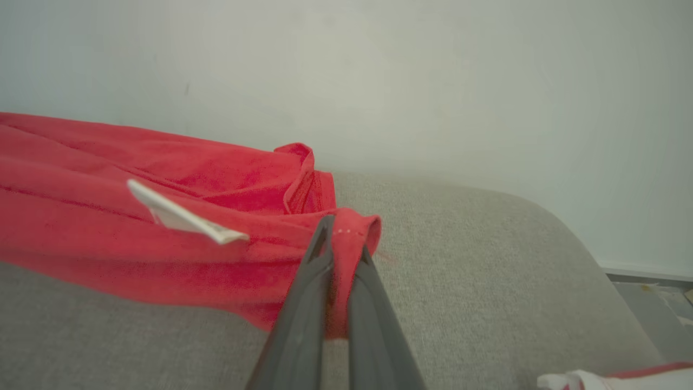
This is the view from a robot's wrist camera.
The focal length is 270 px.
What's the depth of the spot at pixel (x=265, y=127) in this frame? In centimeters, please. Answer in a sentence.
Seen from the camera, the spot at pixel (x=265, y=127) lies at a depth of 38.6 cm.

depth from camera for the spot at pixel (x=479, y=258)
In centimeters, please. Tell me briefly.
The depth of the spot at pixel (x=479, y=258) is 21.8 cm.

Compute the norm of the vector from the spot at pixel (x=456, y=280) to the spot at pixel (x=566, y=364). In centimeters, please. Answer in a sentence.
The Euclidean distance from the spot at pixel (x=456, y=280) to the spot at pixel (x=566, y=364) measures 8.4 cm.

I want to know how far the spot at pixel (x=406, y=39) is from the camera. In centimeters, please. Answer in a sentence.
Looking through the camera, the spot at pixel (x=406, y=39) is about 30.4 cm away.

How far does the spot at pixel (x=390, y=271) lie from the point of view of this shot? In centimeters, please. Answer in a sentence.
The camera is separated from the spot at pixel (x=390, y=271) by 19.0 cm.

How far is the spot at pixel (x=456, y=280) from me, looking through this camera? In centimeters, please. Answer in a sentence.
The image puts the spot at pixel (x=456, y=280) at a depth of 19.5 cm.

Say which is more distant from the camera: the spot at pixel (x=566, y=364) or the spot at pixel (x=587, y=228). Answer in a sentence.
Comparing how far the spot at pixel (x=566, y=364) and the spot at pixel (x=587, y=228) are from the camera, the farther is the spot at pixel (x=587, y=228).

What's the as-the-crow-flies distance from the spot at pixel (x=587, y=228) to the spot at pixel (x=390, y=271)? In centimeters, please. Answer in a sentence.
The Euclidean distance from the spot at pixel (x=587, y=228) to the spot at pixel (x=390, y=271) measures 54.1 cm.

